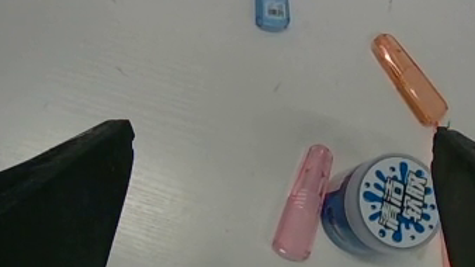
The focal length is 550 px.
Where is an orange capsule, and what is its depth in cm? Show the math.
Pixel: (420, 94)
Opposite edges: (379, 34), (439, 122)
Apparent span = sqrt((439 - 379)**2 + (122 - 34)**2) = 107 px
Real span ~ 8.8 cm
Distance from the camera = focal length * real span / apparent span = 550 * 8.8 / 107 = 45.2 cm
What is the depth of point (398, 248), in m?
0.348
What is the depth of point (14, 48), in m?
0.378
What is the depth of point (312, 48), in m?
0.448
